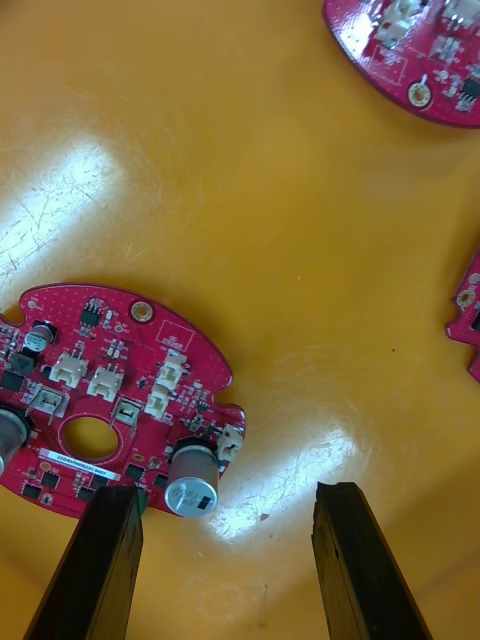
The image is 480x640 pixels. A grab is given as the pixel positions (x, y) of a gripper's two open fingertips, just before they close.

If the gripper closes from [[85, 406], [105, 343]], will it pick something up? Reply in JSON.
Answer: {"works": true}

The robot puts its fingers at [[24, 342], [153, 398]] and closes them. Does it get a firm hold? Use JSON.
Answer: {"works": false, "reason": "blocked"}

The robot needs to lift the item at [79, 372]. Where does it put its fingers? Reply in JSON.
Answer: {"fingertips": [[77, 410], [103, 334]]}

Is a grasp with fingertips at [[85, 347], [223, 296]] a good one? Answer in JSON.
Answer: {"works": false, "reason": "misses"}

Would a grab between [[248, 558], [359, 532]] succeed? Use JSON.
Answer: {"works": false, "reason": "misses"}

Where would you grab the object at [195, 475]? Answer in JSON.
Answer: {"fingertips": [[150, 523], [273, 385]]}

